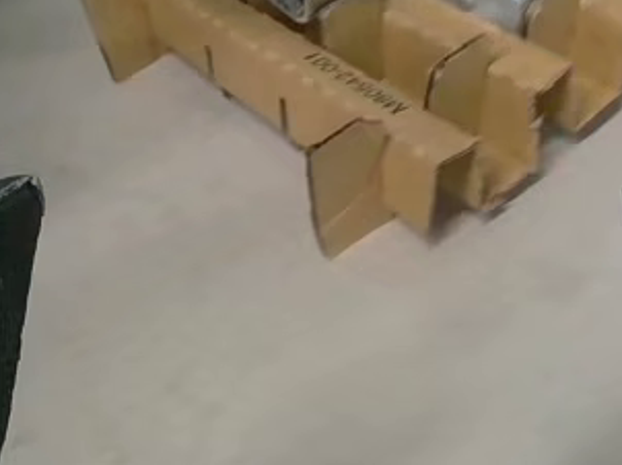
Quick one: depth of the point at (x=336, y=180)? Roughly 23.6 cm
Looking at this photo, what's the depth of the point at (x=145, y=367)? Roughly 23.5 cm
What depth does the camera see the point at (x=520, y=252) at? Roughly 24.3 cm
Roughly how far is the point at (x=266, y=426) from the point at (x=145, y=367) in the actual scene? Roughly 4.1 cm
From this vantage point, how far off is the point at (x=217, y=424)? Roughly 22.1 cm
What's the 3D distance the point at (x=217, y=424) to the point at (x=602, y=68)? Roughly 16.4 cm
